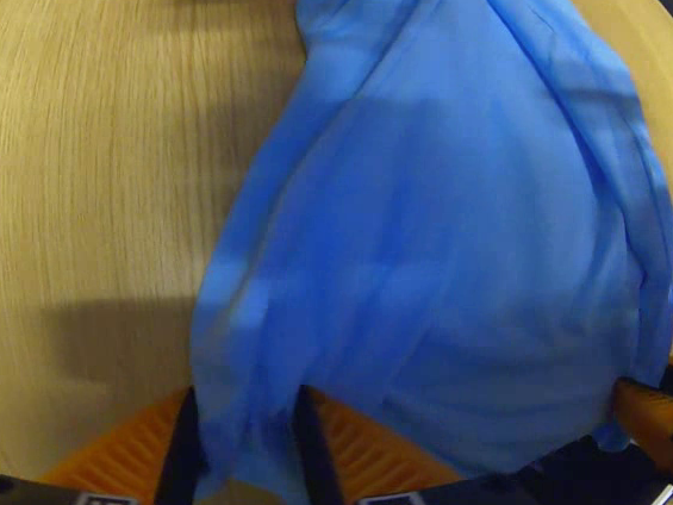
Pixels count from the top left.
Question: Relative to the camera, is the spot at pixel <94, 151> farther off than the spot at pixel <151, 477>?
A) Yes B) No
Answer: A)

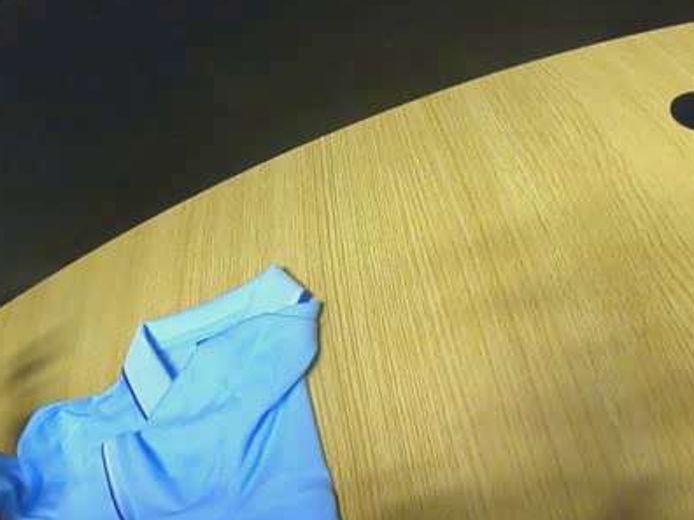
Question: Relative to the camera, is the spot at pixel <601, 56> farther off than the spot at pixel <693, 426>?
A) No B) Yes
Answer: B)

